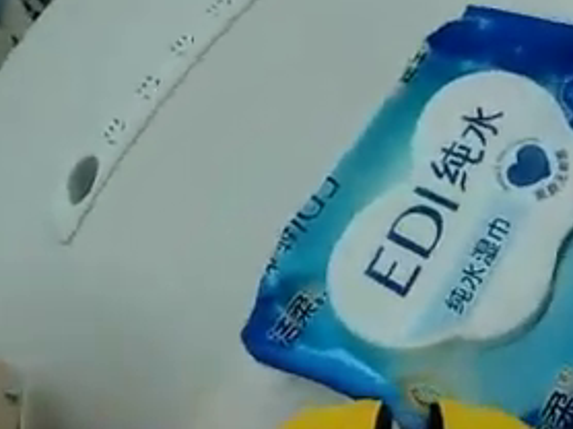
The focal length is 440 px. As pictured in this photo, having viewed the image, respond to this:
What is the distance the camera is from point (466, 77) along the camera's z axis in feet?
0.49

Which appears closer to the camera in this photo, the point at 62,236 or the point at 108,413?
the point at 108,413

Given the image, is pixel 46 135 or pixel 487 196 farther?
pixel 46 135

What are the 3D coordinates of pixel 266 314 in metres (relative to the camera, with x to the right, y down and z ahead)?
(-0.008, 0.035, 0.151)

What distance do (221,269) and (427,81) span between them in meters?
0.13

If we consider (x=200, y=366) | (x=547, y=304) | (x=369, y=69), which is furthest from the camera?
(x=369, y=69)

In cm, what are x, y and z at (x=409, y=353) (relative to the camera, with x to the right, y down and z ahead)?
(3.5, 4.3, 12.4)

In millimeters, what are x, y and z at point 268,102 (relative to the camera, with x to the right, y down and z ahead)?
(-12, -65, 249)

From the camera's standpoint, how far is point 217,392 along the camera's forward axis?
19.3 centimetres

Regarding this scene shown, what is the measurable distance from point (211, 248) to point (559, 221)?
16.7 centimetres

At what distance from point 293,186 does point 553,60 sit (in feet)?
0.44

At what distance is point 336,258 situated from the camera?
0.15 meters

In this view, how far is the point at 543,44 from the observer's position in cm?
13.6

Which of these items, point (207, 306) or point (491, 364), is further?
point (207, 306)

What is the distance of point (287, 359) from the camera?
5.55 inches

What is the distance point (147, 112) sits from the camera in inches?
12.13

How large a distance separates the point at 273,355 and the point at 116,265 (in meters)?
0.16

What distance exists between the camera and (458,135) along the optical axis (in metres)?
0.14

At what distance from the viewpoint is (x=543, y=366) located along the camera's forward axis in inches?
4.10

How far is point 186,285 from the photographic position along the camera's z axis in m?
0.23

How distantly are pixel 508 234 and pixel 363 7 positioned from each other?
7.43 inches

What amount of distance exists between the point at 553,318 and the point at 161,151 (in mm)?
246

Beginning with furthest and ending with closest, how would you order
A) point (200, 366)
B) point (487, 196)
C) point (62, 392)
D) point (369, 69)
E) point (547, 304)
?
point (62, 392) → point (369, 69) → point (200, 366) → point (487, 196) → point (547, 304)
